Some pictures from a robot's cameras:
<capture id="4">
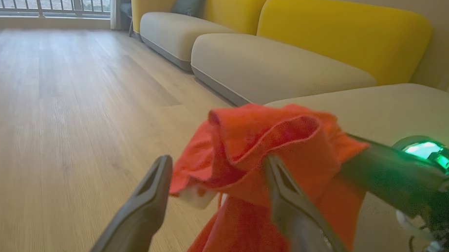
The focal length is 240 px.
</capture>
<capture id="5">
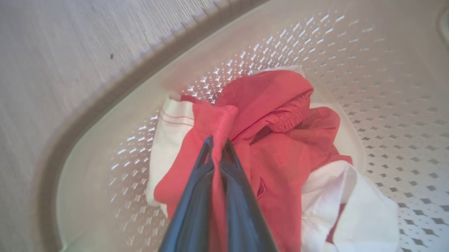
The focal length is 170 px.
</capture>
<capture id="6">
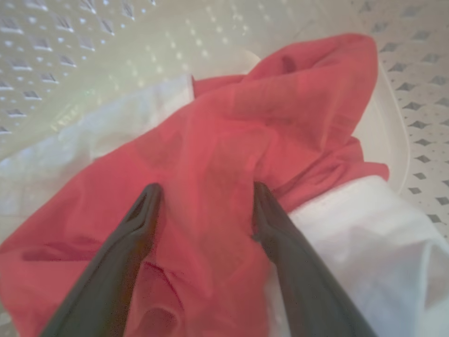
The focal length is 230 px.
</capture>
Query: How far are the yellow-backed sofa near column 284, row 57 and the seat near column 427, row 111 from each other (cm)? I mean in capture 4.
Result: 71 cm
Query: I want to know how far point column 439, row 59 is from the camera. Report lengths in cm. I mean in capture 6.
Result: 17 cm
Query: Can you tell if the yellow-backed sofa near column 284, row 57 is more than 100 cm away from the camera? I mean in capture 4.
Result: yes
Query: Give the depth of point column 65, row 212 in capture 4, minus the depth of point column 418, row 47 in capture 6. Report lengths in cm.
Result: 53 cm
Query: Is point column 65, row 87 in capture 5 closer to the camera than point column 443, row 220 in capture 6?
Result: no
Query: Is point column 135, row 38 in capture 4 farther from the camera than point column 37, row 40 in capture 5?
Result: yes
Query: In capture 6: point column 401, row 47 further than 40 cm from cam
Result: no
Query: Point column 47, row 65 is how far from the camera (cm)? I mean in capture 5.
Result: 25 cm
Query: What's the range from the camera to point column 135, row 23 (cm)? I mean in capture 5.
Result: 26 cm
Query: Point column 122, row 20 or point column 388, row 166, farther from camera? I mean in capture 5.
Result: point column 122, row 20
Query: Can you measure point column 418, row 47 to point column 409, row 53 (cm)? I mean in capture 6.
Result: 1 cm
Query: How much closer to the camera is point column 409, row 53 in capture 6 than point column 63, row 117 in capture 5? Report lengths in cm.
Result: 8 cm
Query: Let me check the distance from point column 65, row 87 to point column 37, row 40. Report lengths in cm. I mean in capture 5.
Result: 10 cm
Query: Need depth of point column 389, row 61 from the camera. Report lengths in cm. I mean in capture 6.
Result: 17 cm
